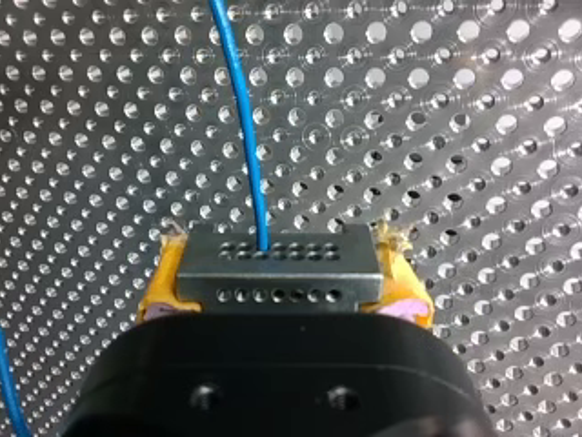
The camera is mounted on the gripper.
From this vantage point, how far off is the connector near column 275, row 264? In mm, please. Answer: I'd estimate 116 mm.
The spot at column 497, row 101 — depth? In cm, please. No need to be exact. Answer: Maybe 25 cm.
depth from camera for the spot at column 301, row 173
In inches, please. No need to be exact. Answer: About 12 in.
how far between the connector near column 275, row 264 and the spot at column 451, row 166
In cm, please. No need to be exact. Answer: It's about 18 cm.
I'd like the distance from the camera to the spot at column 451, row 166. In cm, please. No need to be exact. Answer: The camera is 27 cm from the spot at column 451, row 166.
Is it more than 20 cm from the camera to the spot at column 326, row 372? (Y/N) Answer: N
